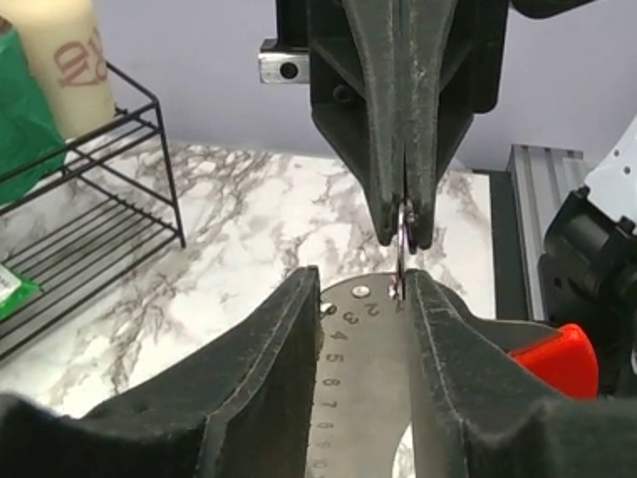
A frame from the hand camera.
Can you tell if the point at (230, 215) is closer to the camera than the point at (7, 348)? Answer yes or no. no
Compute the depth of the point at (614, 230) in camera coordinates. Roughly is fine. roughly 48 cm
What's the camera's distance to the point at (15, 51)? Roughly is fine. roughly 49 cm
What's the z-distance of the point at (584, 274) from the camera? Roughly is fine. roughly 50 cm
From the camera, how far is the point at (413, 99)? Roughly is fine. roughly 15 cm
Find the depth of the point at (66, 264). Roughly is fine. roughly 67 cm
Straight-line distance, the point at (230, 215) to the point at (413, 99)? Roughly is fine. roughly 60 cm
